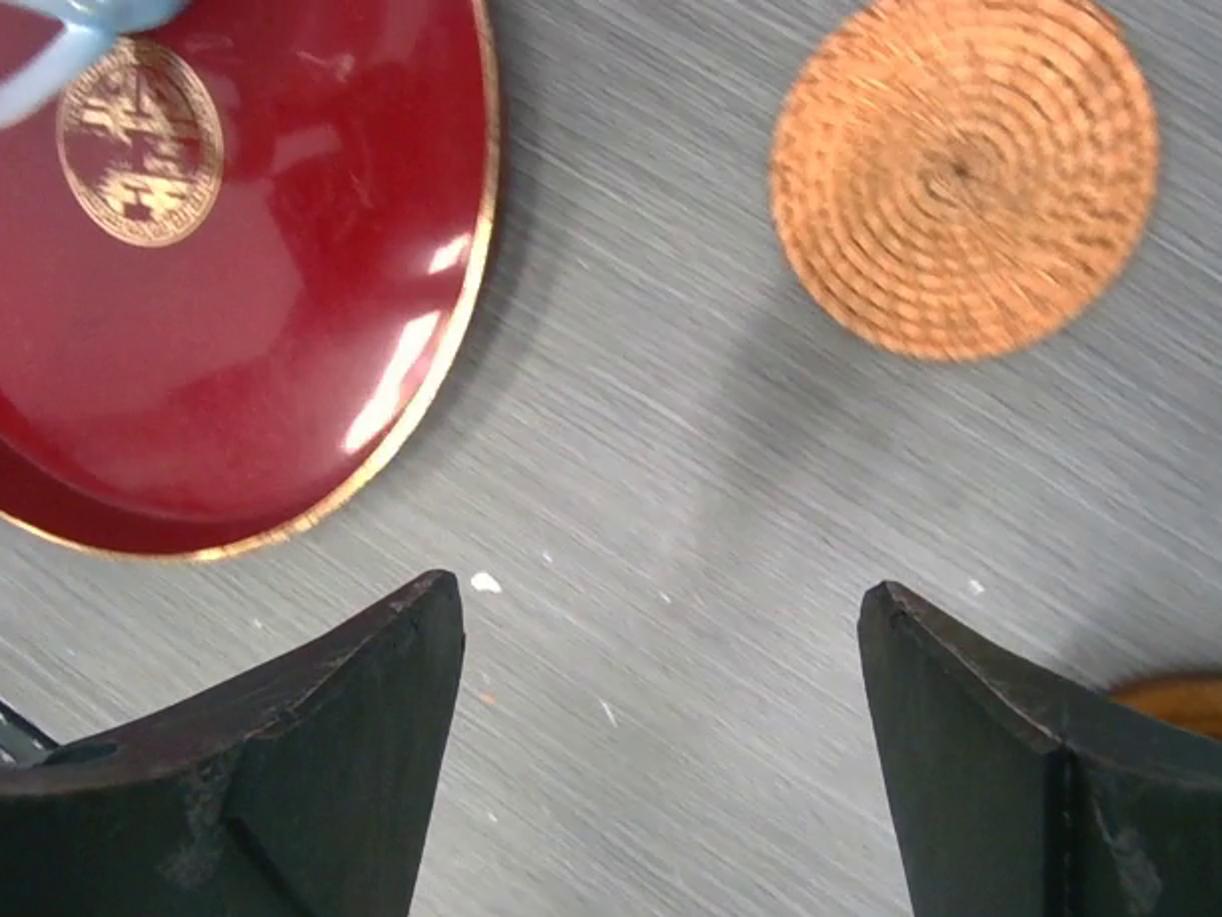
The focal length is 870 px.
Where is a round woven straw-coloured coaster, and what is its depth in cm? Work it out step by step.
Location: (965, 178)
Edges: (771, 180), (1157, 180)
Apparent size = 1157 - 771 = 386 px
Real size ≈ 10.7 cm
Distance = focal length × real size / apparent size = 870 × 10.7 / 386 = 24.1 cm
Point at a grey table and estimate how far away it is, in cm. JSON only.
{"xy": [679, 400], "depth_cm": 28.6}
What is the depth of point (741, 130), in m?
0.264
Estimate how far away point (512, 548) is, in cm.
31.2
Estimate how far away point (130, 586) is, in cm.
35.8
